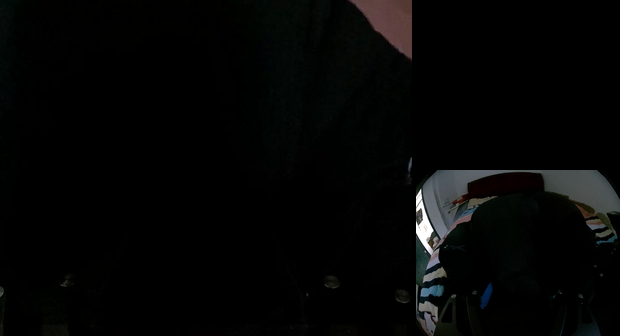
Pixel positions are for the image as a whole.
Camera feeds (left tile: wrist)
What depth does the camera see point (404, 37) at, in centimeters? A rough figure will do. 33
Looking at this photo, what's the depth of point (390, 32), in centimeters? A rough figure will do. 34
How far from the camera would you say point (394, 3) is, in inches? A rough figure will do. 17
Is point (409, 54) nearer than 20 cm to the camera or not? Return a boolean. false
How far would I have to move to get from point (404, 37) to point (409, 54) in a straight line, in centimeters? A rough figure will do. 7
